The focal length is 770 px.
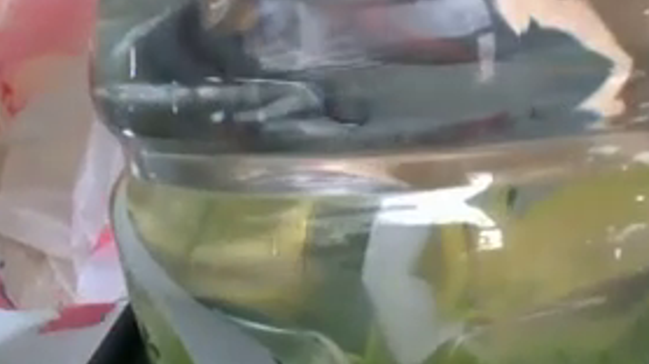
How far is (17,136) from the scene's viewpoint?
0.291 meters

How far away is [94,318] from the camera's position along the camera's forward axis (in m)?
0.199

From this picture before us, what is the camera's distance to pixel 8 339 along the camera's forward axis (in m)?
0.166

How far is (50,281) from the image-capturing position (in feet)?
0.978

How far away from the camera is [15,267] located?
0.300m

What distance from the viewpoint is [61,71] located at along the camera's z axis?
0.280m

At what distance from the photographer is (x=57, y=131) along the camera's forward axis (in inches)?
11.71

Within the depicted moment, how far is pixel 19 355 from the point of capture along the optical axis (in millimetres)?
172
